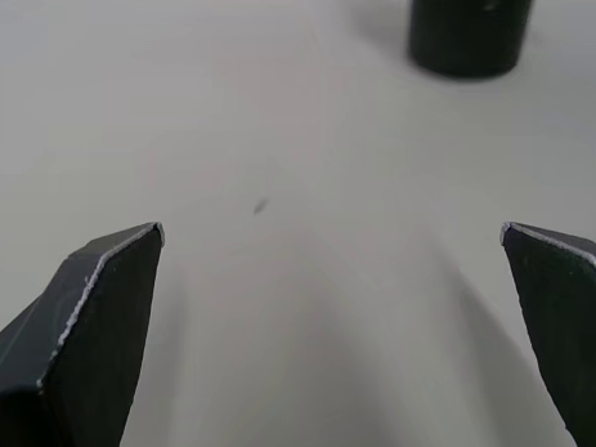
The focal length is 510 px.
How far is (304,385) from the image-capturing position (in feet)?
0.364

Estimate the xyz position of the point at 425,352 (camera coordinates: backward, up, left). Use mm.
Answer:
(-116, -29, -29)

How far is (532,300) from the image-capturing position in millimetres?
93

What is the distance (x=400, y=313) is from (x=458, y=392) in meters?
0.022

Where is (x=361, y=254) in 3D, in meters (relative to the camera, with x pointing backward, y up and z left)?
(-0.136, -0.008, -0.017)

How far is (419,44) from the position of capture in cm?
20.5

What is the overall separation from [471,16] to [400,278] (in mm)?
113

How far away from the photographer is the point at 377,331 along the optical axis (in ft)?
0.394

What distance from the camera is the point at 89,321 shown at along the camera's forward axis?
0.067 meters

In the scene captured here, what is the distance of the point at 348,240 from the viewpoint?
13.9 cm

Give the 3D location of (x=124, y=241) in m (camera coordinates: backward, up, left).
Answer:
(-0.084, -0.003, 0.029)

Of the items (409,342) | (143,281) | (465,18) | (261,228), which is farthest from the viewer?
(465,18)

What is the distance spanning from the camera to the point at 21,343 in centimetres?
6.1

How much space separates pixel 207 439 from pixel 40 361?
51mm

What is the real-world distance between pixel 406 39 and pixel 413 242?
0.118 m

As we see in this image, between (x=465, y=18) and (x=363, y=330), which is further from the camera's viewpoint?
(x=465, y=18)

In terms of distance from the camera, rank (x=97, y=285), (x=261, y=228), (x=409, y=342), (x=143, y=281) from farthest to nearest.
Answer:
(x=261, y=228) → (x=409, y=342) → (x=143, y=281) → (x=97, y=285)

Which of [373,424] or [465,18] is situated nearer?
[373,424]

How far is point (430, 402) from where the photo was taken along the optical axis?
10.7 cm

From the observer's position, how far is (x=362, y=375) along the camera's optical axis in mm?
113

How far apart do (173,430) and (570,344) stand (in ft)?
0.245

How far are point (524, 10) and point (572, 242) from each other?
0.452 feet

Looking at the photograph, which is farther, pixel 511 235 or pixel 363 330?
pixel 363 330
